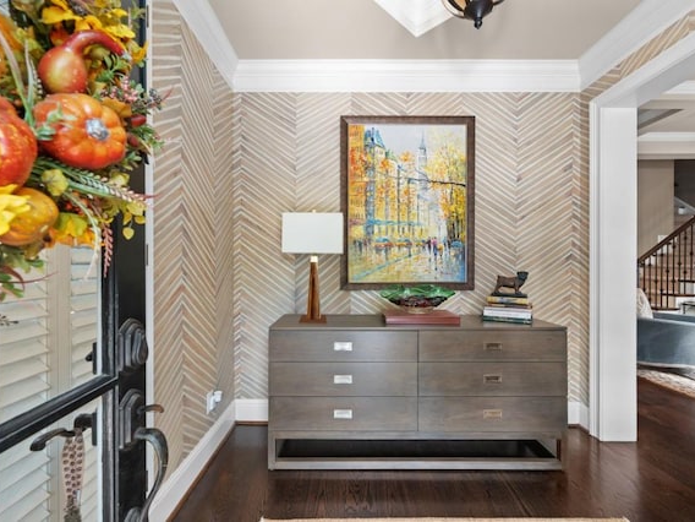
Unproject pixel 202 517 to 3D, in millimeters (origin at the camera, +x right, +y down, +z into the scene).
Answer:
(-676, 1196, 1969)

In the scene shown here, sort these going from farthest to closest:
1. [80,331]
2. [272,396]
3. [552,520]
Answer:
[272,396] → [552,520] → [80,331]

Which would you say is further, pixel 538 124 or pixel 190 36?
pixel 538 124

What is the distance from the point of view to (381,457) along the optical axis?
2.47 meters

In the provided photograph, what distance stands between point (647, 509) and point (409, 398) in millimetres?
1224

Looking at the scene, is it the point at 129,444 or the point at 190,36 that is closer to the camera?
the point at 129,444

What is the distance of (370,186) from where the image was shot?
3030 millimetres

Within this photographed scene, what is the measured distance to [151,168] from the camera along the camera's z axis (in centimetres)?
175

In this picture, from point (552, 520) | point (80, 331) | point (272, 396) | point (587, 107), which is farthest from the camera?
point (587, 107)

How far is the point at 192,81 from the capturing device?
2.23 meters

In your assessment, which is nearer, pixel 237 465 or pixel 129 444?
pixel 129 444

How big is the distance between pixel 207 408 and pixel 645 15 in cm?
331

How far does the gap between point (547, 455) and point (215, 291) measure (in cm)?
223

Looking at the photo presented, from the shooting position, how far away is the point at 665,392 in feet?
12.3

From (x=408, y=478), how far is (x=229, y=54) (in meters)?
2.81

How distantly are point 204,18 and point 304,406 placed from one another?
86.9 inches

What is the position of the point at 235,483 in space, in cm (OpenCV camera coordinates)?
(-60, 119, 226)

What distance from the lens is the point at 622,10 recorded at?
2.38 metres

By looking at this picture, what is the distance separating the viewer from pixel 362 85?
302cm

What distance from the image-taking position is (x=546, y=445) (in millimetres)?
2642

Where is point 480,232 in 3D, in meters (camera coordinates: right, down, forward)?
(0.96, -0.21, 3.07)

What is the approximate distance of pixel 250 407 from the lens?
3058mm

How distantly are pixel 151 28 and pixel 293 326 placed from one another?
159 cm
